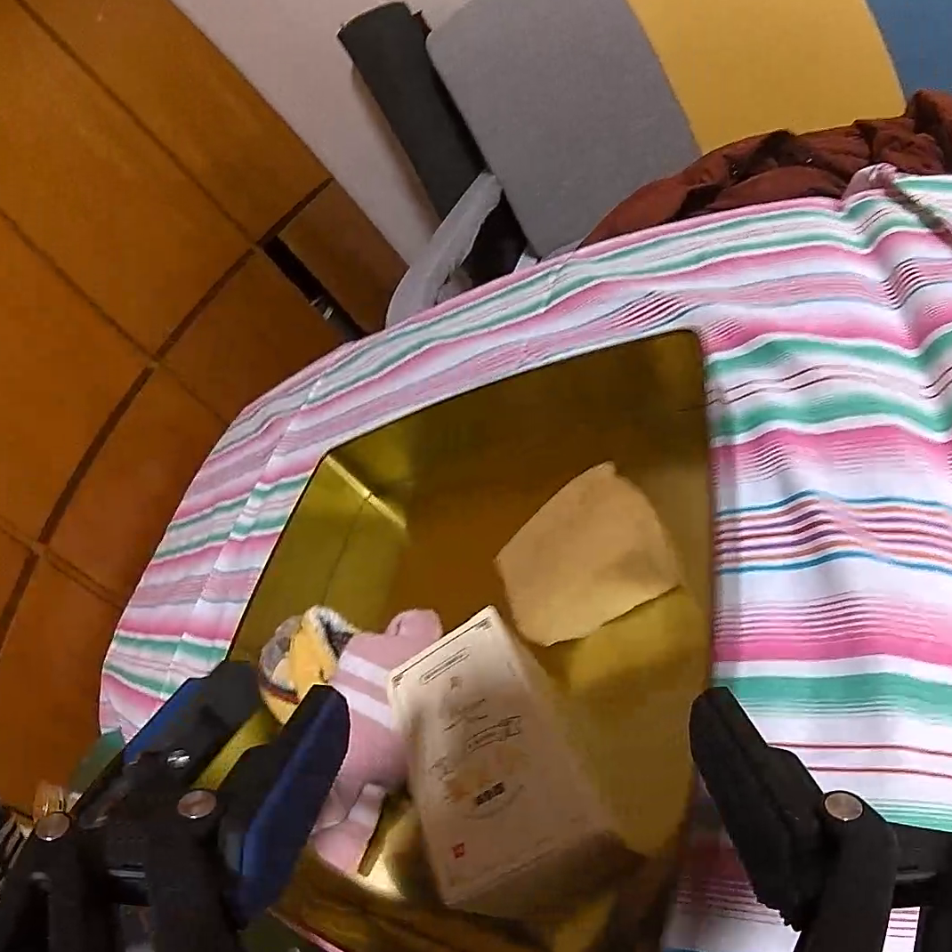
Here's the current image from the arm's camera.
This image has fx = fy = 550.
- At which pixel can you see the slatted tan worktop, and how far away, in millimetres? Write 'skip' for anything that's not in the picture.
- skip
- What depth does the camera see the yellow sock at? A rough figure will do. Write 'skip' for anything that's not in the picture.
- 249 mm
- Locate the gold tin tray and estimate the distance from the camera (millimetres). Write 'skip' for anything that's not in the picture.
- (x=361, y=510), 386 mm
- Give a pixel on the pink striped sock, and its distance along the optical axis in millimetres. Write 'skip' for anything that's not in the picture.
- (x=366, y=714), 208 mm
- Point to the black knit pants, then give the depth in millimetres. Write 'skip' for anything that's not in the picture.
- skip
